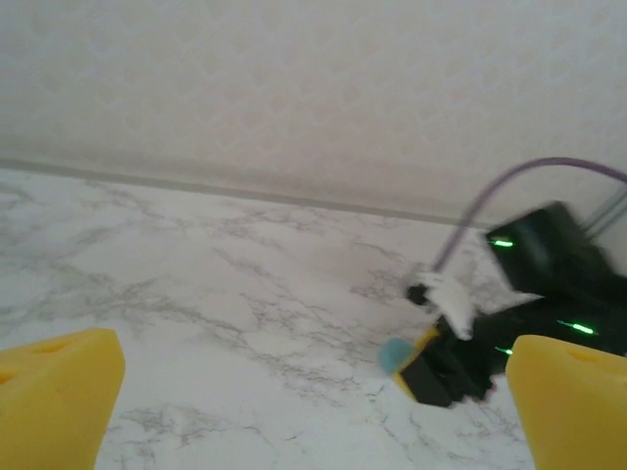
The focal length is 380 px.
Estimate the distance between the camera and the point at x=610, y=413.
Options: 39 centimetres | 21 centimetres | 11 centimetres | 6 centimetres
6 centimetres
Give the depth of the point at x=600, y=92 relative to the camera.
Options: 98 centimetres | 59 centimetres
59 centimetres
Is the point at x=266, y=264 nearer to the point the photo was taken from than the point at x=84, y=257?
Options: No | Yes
No
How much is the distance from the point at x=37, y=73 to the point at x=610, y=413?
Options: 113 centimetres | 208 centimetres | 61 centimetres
61 centimetres
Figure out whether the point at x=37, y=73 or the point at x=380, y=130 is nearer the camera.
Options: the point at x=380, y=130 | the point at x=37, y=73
the point at x=37, y=73
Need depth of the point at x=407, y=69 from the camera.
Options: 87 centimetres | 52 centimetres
52 centimetres
